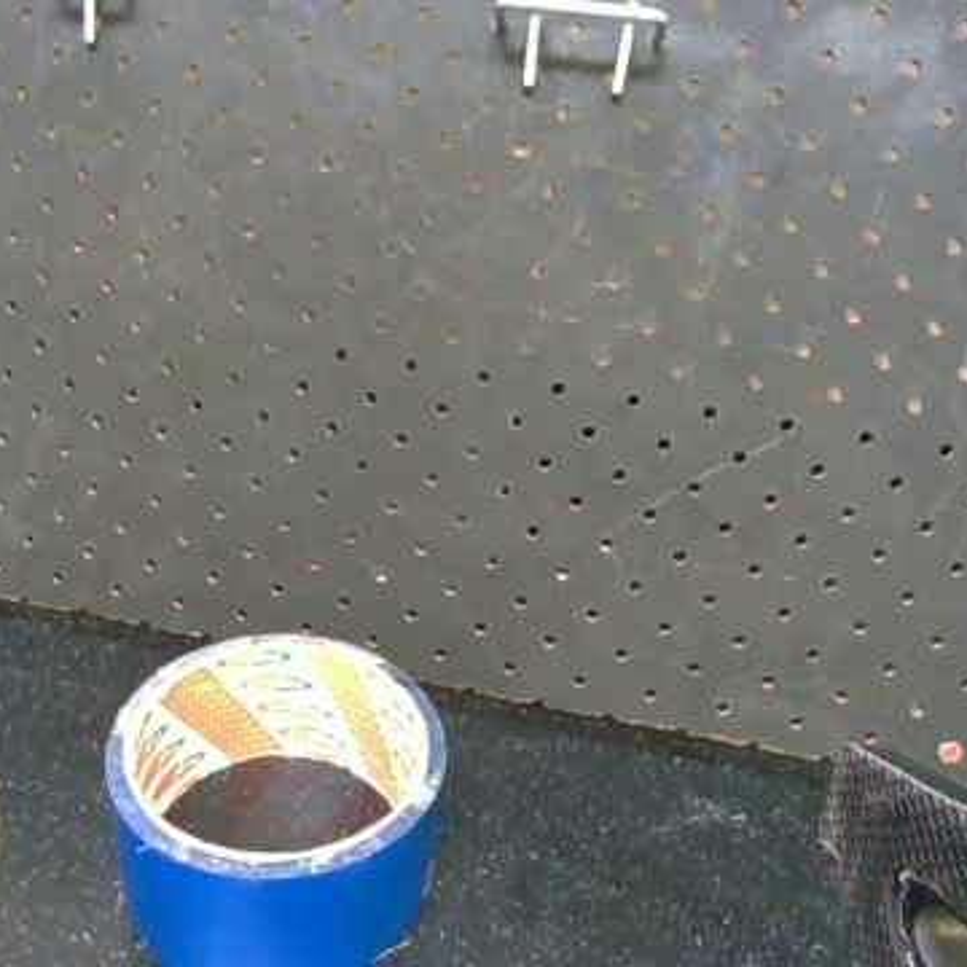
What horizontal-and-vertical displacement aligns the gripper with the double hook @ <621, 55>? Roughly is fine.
62mm to the right; 64mm up.
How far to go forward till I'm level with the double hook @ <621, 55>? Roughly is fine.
Approximately 245mm.
